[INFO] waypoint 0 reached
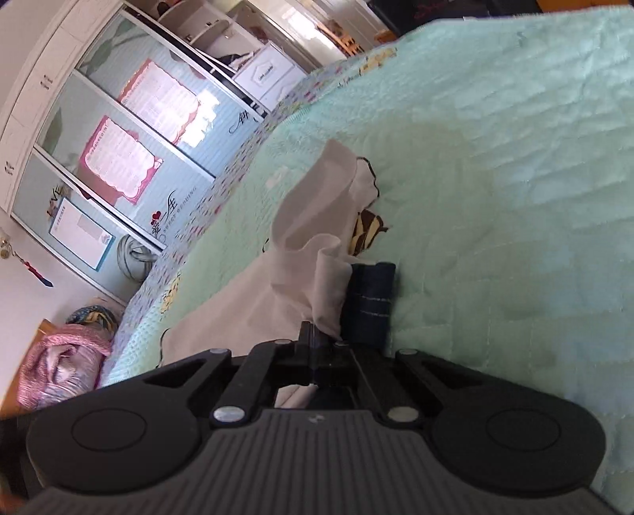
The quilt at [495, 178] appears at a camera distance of 0.12 metres.
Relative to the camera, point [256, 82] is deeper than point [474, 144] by 1.65 metres.
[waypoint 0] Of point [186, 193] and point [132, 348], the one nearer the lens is point [132, 348].
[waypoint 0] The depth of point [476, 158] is 0.13 metres.
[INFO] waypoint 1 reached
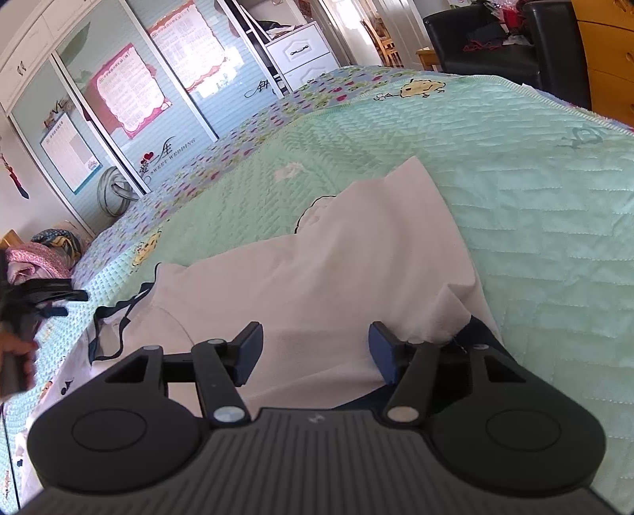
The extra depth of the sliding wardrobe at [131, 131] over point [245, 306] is 1.51 metres.
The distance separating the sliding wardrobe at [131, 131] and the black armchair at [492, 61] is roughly 2.26 metres.
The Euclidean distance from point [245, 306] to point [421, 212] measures 0.14 metres.
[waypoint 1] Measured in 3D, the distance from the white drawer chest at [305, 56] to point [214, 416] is 2.16 metres.
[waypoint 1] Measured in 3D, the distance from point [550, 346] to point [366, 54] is 4.43 metres.
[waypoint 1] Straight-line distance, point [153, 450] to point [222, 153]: 0.90 metres.
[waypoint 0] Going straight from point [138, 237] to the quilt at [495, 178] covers 2.52 metres.
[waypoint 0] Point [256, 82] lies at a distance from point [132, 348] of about 1.87 metres.
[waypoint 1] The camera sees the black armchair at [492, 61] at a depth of 0.76 metres.
